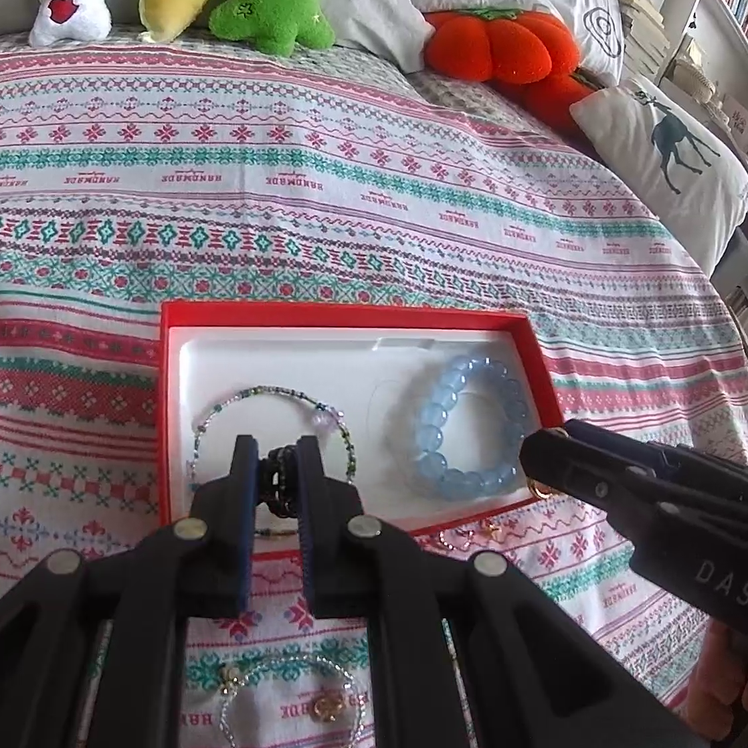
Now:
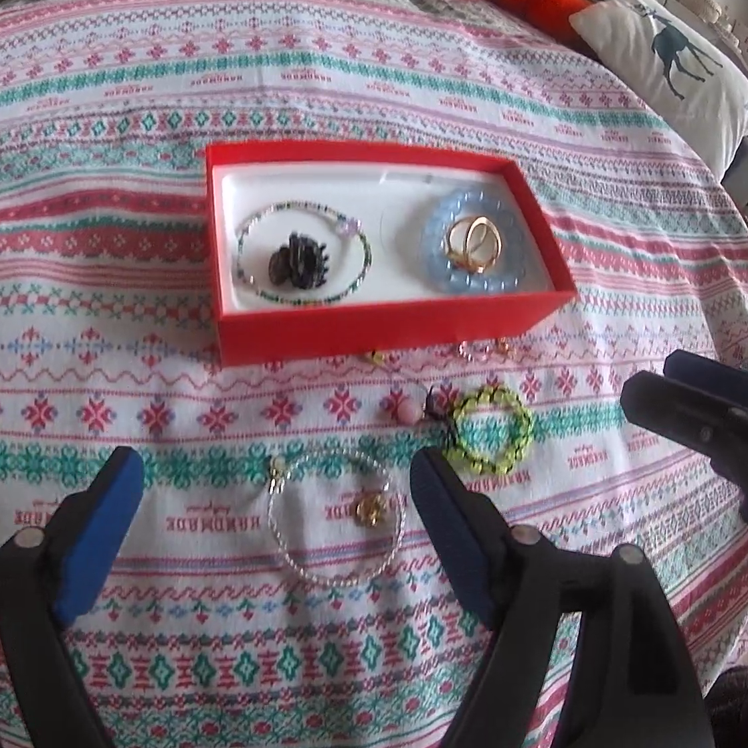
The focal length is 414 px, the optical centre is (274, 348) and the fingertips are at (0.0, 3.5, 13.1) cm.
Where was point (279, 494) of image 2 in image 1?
[232, 700]
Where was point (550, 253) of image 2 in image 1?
[549, 413]
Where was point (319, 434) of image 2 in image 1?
[278, 642]
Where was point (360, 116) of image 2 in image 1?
[352, 239]
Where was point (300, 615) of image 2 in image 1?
out of view
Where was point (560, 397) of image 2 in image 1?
[541, 573]
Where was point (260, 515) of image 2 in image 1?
[212, 714]
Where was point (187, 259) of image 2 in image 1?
[136, 423]
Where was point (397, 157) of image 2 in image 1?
[394, 320]
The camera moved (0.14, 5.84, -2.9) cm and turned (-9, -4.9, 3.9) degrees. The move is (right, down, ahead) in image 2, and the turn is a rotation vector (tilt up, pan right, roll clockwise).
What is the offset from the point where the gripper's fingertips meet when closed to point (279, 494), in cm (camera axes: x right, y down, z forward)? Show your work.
Same point in image 1: (232, 700)
Lens distortion: too large to triangulate
Estimated depth ≈ 17.3 cm
Right of the camera ≈ 0.2 cm
Down from the camera ≈ 6.4 cm
From the fingertips = (right, down, depth) − fingertips = (0.2, 6.4, 17.3) − (0.0, 3.5, 13.1) = (0.2, 2.9, 4.2) cm
Between the fingers? no
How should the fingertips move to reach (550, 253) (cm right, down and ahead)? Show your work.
Same point in image 1: (549, 413)
Lens distortion: too large to triangulate
Estimated depth ≈ 18.5 cm
Right of the camera ≈ 15.1 cm
Down from the camera ≈ -5.2 cm
From the fingertips = (right, down, depth) − fingertips = (15.1, -5.2, 18.5) − (0.0, 3.5, 13.1) = (15.1, -8.7, 5.4) cm
Between the fingers? no
